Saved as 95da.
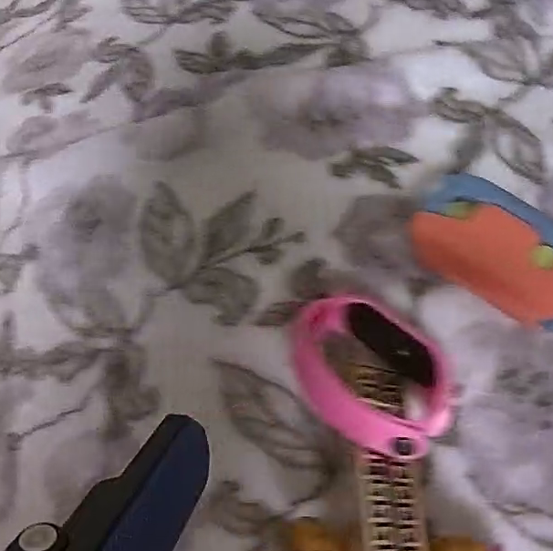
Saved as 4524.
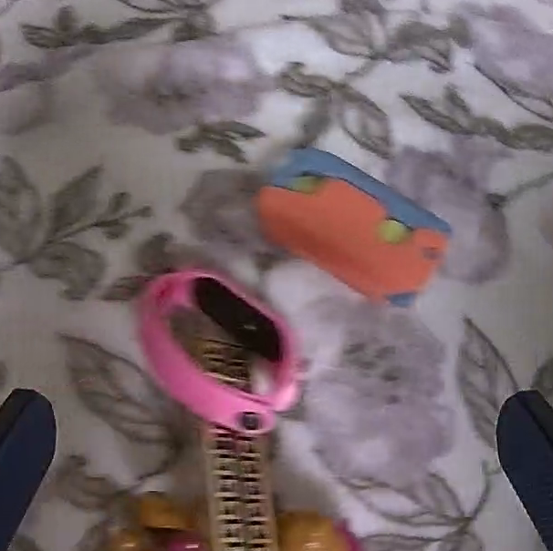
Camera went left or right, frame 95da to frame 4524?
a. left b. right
b
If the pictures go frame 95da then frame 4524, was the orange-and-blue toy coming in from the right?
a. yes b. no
a
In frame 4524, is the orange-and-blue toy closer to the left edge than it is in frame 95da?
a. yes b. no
a
